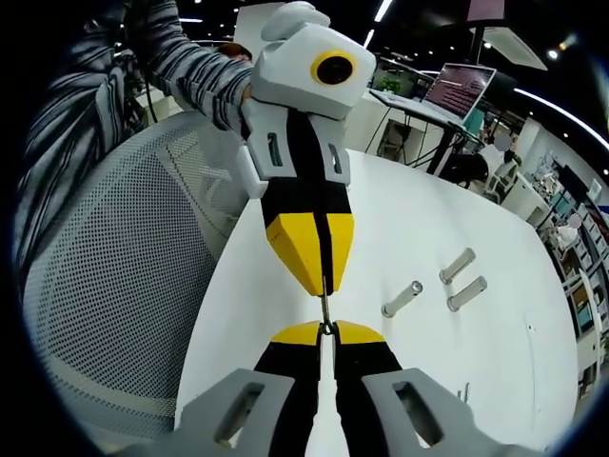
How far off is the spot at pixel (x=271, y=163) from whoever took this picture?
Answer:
106 millimeters
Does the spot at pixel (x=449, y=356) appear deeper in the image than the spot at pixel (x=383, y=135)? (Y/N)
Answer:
N
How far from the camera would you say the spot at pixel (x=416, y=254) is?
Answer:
287 millimeters
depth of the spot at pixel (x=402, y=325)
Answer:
205 millimeters
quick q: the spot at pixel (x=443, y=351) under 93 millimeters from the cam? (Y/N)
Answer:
N
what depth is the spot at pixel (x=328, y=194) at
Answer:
123 millimeters
